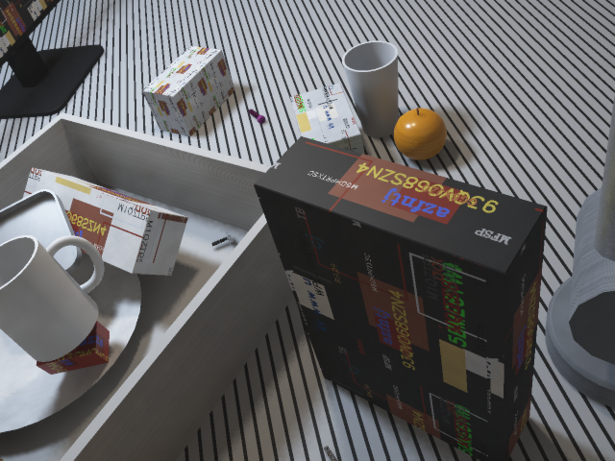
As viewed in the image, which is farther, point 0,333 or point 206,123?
point 206,123

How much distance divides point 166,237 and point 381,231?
0.381m

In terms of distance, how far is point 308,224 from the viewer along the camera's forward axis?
0.434 m

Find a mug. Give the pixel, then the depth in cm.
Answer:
[45,297], 59.2 cm

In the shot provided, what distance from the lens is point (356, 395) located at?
1.986 ft

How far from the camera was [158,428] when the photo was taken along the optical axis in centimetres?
56.3

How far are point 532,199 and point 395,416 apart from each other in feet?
1.028

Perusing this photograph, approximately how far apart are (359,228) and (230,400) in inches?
12.19

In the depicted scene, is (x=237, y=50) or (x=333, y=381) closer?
(x=333, y=381)

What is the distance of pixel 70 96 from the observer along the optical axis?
112.4cm

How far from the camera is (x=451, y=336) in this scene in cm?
42.5

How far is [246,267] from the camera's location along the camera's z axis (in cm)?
61.4

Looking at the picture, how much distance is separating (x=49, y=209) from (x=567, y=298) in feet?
1.877

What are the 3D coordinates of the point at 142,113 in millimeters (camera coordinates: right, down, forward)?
(-272, -193, 1042)

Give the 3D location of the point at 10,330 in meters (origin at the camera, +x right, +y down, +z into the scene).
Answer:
(-0.282, 0.095, 0.597)

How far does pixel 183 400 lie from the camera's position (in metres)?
0.584

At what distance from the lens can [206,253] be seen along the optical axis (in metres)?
0.780

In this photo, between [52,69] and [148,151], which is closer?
[148,151]
